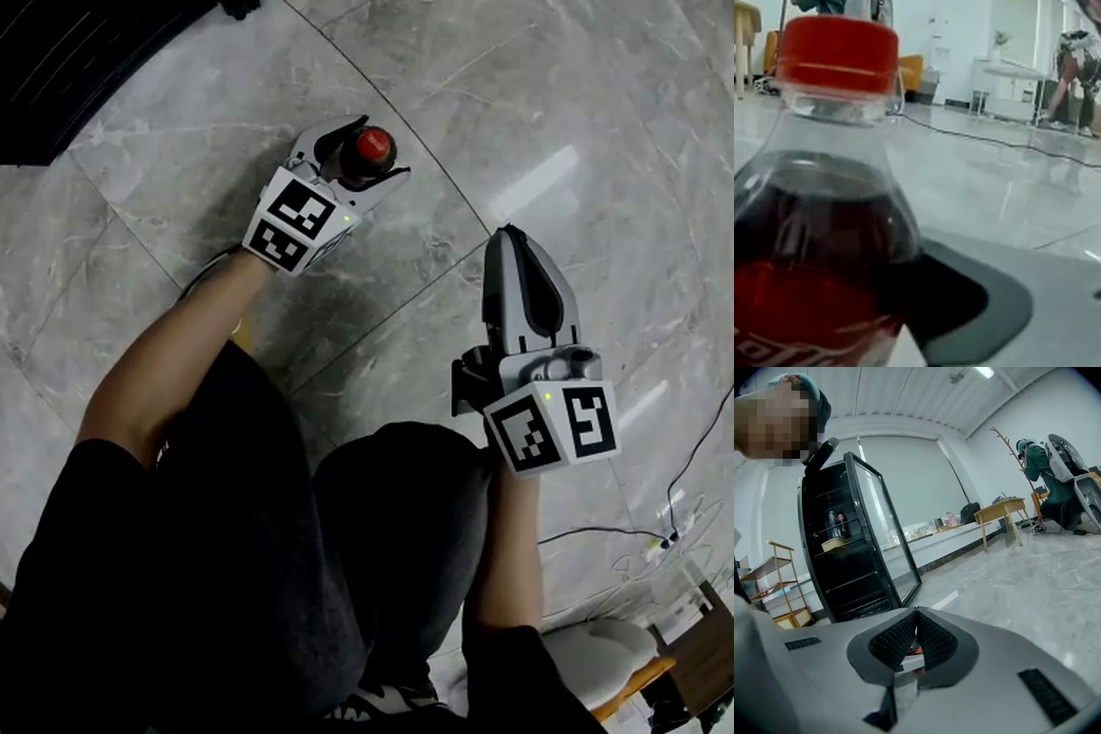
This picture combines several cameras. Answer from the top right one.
1. Length of the straight line joining the spot at pixel (x=920, y=77) and the bottle at pixel (x=811, y=309)?
A: 11.86 m
B: 5.98 m
C: 3.01 m
C
2. Where along the depth axis is the spot at pixel (x=920, y=77), counting from the camera?
A: 1.61 m
B: 4.99 m
C: 8.79 m
D: 2.83 m
D
3. Let me know the depth of the spot at pixel (x=1002, y=103).
A: 1.42 m
B: 4.17 m
C: 0.83 m
D: 2.43 m
D
4. Could you tell me how far apart the spot at pixel (x=941, y=36) and the spot at pixel (x=1002, y=103) really are?
A: 1.45 m
B: 2.81 m
C: 0.75 m
D: 0.38 m
A
5. From the camera, how far is the spot at pixel (x=980, y=19)?
A: 3.67 m
B: 2.46 m
A
